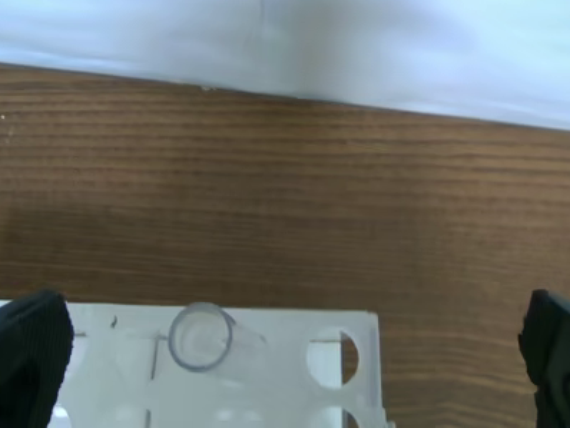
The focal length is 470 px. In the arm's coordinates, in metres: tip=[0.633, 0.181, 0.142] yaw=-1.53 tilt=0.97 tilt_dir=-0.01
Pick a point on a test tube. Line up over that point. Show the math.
Test tube: at (231, 358)
Where the gripper would land: (279, 352)
Gap right in the picture: about -0.016 m
Gap up in the picture: about -0.002 m
Picture right, in the arm's axes = (cos(yaw), sin(yaw)) = (cos(-1.53), sin(-1.53)) = (0.041, -0.999)
Picture up, in the arm's axes = (-sin(yaw), cos(yaw)) = (0.999, 0.041)
Move = gap right * picture right + gap up * picture up = -0.016 * (0.041, -0.999) + (-0.002) * (0.999, 0.041) = (-0.003, 0.016) m
Goal = tip + move = (0.633, 0.181) + (-0.003, 0.016) = (0.630, 0.197) m
Distance to move = sqrt((-0.003)^2 + 0.016^2) = 0.016 m
Lined up already (within 0.02 m)? 0.016 < 0.02, so yes
